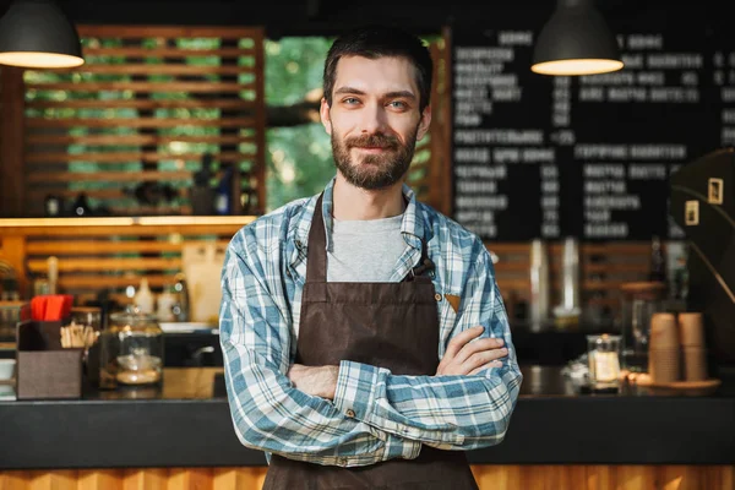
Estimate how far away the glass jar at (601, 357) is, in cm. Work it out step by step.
Endpoints: (604, 333), (604, 388)
Real size: about 18.2 cm
Apparent size = 388 - 333 = 55 px
Focal length: about 1010 px
Distance = focal length * real size / apparent size = 1010 * 18.2 / 55 = 334.2 cm
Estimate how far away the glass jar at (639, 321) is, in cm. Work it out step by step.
Endpoints: (642, 281), (642, 371)
Real size: about 33.2 cm
Apparent size = 371 - 281 = 90 px
Distance = focal length * real size / apparent size = 1010 * 33.2 / 90 = 372.6 cm
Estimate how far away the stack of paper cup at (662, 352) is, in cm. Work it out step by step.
Endpoints: (664, 312), (664, 384)
Real size: about 23.4 cm
Apparent size = 384 - 312 = 72 px
Distance = focal length * real size / apparent size = 1010 * 23.4 / 72 = 328.2 cm
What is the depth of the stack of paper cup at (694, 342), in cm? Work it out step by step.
Endpoints: (689, 312), (696, 381)
Real size: about 22.6 cm
Apparent size = sqrt((696 - 689)^2 + (381 - 312)^2) = 69 px
Distance = focal length * real size / apparent size = 1010 * 22.6 / 69 = 330.8 cm
